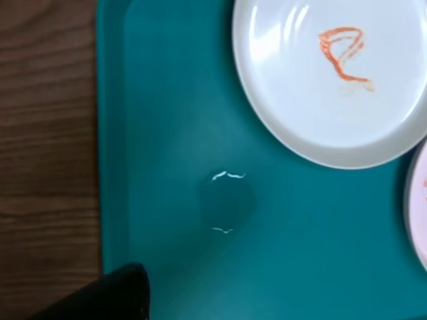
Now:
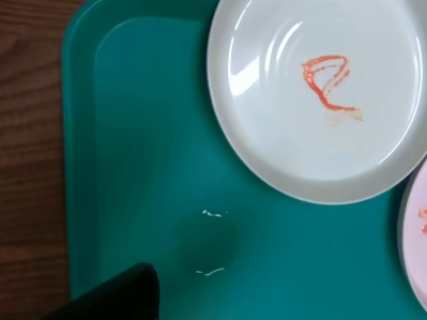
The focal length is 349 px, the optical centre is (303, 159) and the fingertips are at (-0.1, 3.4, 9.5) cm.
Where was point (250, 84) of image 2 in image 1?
[270, 52]
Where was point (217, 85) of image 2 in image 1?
[241, 51]
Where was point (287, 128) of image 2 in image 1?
[304, 96]
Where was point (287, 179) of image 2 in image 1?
[304, 143]
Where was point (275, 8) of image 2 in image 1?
out of view
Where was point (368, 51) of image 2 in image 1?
[382, 25]
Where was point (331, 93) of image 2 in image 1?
[346, 64]
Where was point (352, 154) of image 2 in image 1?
[364, 123]
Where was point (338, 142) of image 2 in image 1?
[351, 111]
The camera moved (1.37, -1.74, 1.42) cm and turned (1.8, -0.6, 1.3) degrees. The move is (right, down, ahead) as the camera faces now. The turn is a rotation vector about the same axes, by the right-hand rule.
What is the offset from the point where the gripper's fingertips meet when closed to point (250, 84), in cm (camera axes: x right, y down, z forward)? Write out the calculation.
Match in image 1: (270, 52)
Lens distortion: small
With the camera's turn undone = (270, 52) rotated by (-1.8, 0.6, -1.3) degrees = (272, 65)
Shift in x = 272 - 250 = 22 px
Pixels from centre = 272 - 303 = -31 px
Depth = (focal length × move right - pixels from centre × move ahead) / shift = (349 × 1.37 - (-31) × 1.42) / 22 = (478.13 - (-44.02)) / 22 = 522.15 / 22 = 23.7 cm
Right of the camera = (x - centre x) × depth / focal length = (250 - 303) × 23.7 / 349 = -3.6 cm
Down from the camera = (y - centre y) × depth / focal length = (84 - 159) × 23.7 / 349 = -5.1 cm
Offset = (right, down, depth) - fingertips = (-3.6, -5.1, 23.7) - (-0.1, 3.4, 9.5) = (-3.5, -8.5, 14.2) cm
Between the fingers? no
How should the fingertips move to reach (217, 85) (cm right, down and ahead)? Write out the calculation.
Match in image 1: (241, 51)
Lens distortion: small
With the camera's turn undone = (241, 51) rotated by (-1.8, 0.6, -1.3) degrees = (243, 64)
Shift in x = 243 - 217 = 26 px
Pixels from centre = 243 - 303 = -60 px
Depth = (focal length × move right - pixels from centre × move ahead) / shift = (349 × 1.37 - (-60) × 1.42) / 26 = (478.13 - (-85.2)) / 26 = 563.33 / 26 = 21.7 cm
Right of the camera = (x - centre x) × depth / focal length = (217 - 303) × 21.7 / 349 = -5.3 cm
Down from the camera = (y - centre y) × depth / focal length = (85 - 159) × 21.7 / 349 = -4.6 cm
Offset = (right, down, depth) - fingertips = (-5.3, -4.6, 21.7) - (-0.1, 3.4, 9.5) = (-5.2, -8.0, 12.2) cm
Between the fingers? no
